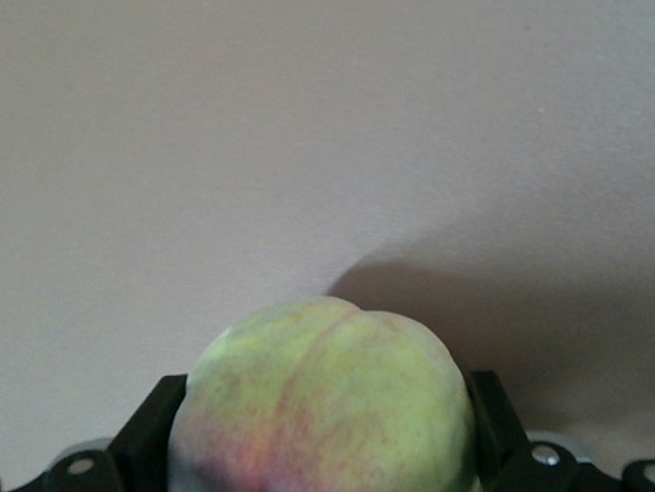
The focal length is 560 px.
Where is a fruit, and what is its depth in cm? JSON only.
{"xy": [324, 416], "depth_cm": 11.8}
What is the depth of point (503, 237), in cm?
15.7
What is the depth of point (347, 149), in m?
0.178
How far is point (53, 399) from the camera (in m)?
0.241
